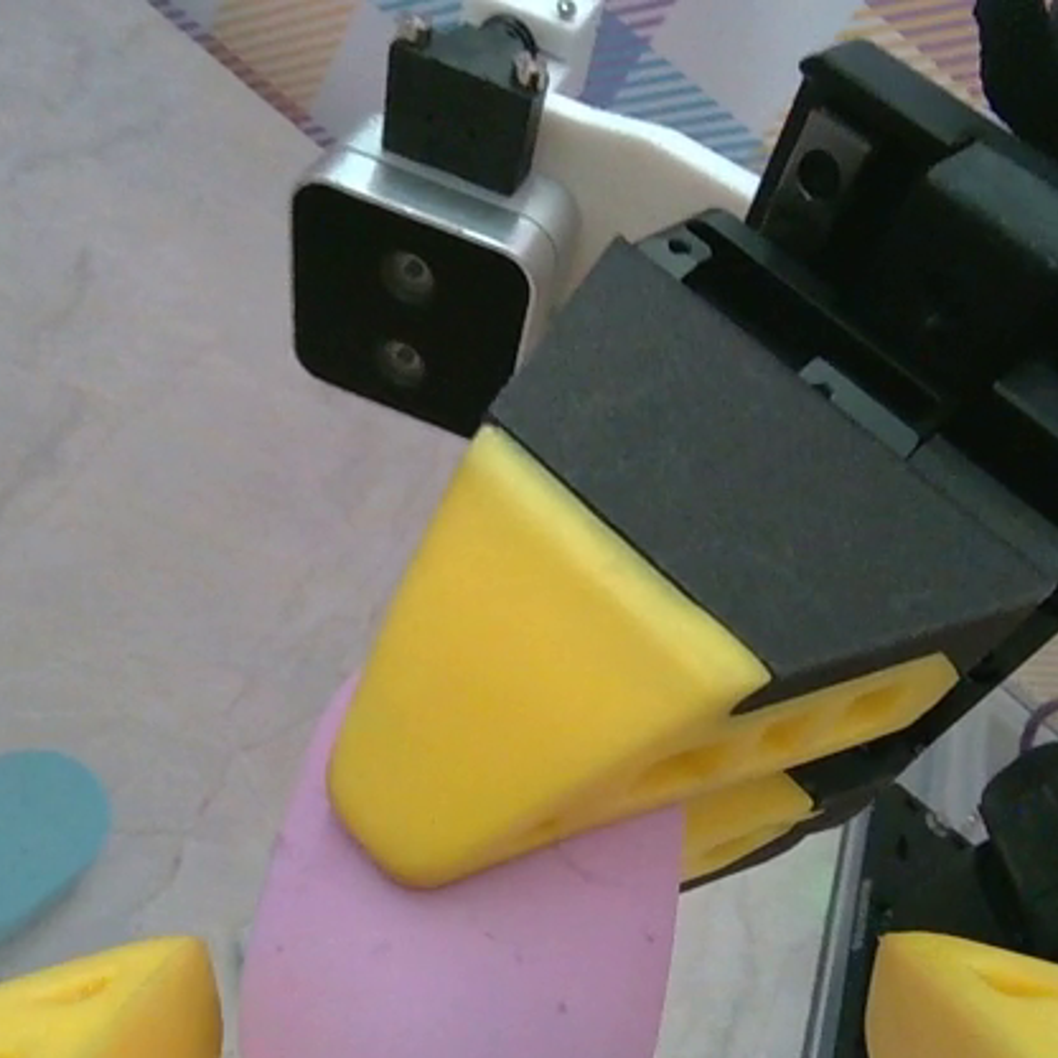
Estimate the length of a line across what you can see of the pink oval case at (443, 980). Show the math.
True span ≈ 3.9 cm
Edges: (256, 916), (651, 1051)
Span in pixels = √((651 - 256)² + (1051 - 916)²) = 417 px
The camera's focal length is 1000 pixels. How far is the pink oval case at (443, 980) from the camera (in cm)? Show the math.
Depth = focal length × true span / span in pixels = 1000 × 3.9 / 417 = 9.4 cm
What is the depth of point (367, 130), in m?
0.156
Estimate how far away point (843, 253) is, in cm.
12.3
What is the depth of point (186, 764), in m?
0.330
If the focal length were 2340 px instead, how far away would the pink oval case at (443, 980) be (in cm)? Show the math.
Depth = focal length × true span / span in pixels = 2340 × 3.9 / 417 = 21.9 cm
